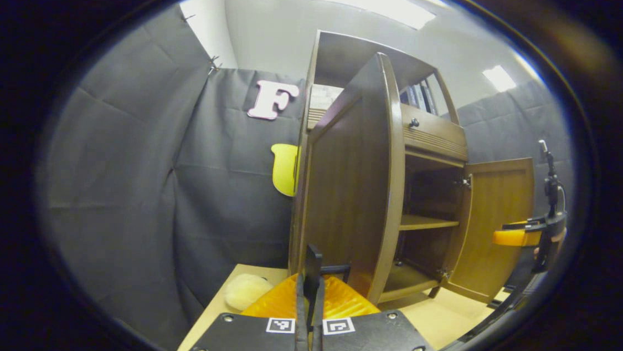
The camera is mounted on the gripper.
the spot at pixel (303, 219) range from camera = 37.2 centimeters
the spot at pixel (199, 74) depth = 77.3 centimeters
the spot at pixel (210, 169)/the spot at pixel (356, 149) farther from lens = the spot at pixel (210, 169)
